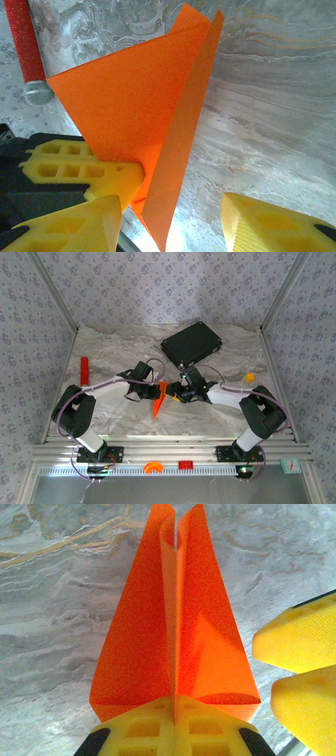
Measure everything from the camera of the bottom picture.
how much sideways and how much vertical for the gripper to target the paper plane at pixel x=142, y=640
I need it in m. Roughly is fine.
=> 0.02 m to the left and 0.02 m up, then it's aligned.
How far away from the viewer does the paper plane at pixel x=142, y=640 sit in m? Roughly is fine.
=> I'd estimate 0.10 m.
